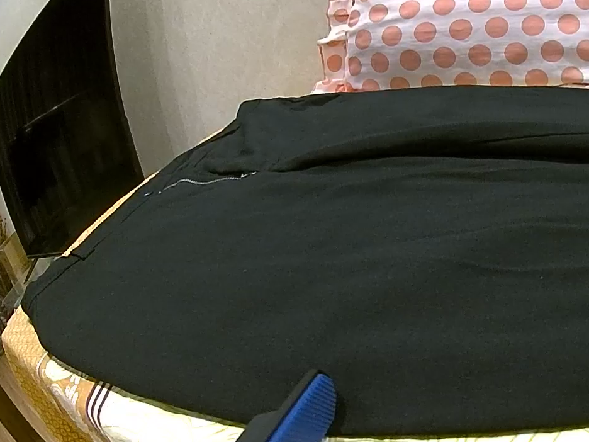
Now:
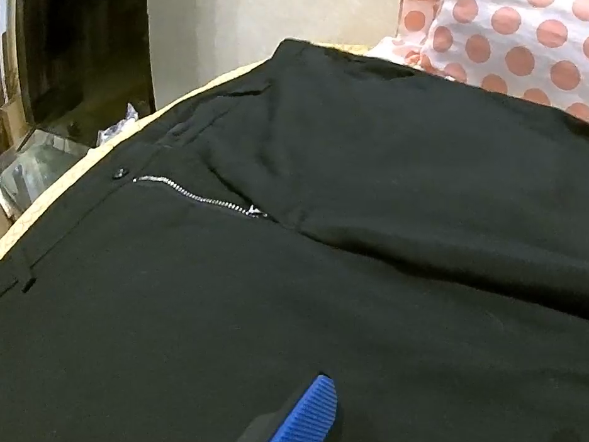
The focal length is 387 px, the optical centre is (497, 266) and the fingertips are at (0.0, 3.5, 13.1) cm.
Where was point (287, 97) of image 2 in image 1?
[252, 124]
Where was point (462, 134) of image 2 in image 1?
[371, 109]
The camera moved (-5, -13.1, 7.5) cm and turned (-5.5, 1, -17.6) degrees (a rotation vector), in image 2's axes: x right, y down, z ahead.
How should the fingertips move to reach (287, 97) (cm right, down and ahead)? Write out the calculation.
Match in image 1: (252, 124)
Lens distortion: too large to triangulate
Estimated depth ≈ 23.9 cm
Right of the camera ≈ -15.7 cm
Down from the camera ≈ -12.6 cm
From the fingertips = (right, down, depth) − fingertips = (-15.7, -12.6, 23.9) − (0.0, 3.5, 13.1) = (-15.7, -16.1, 10.8) cm
Would closing now pinch that exact spot? no
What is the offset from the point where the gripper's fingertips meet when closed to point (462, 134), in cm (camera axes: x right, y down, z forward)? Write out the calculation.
Match in image 1: (371, 109)
Lens distortion: too large to triangulate
Estimated depth ≈ 25.6 cm
Right of the camera ≈ -2.4 cm
Down from the camera ≈ -9.1 cm
From the fingertips = (right, down, depth) − fingertips = (-2.4, -9.1, 25.6) − (0.0, 3.5, 13.1) = (-2.4, -12.6, 12.5) cm
Would closing now pinch that exact spot? no
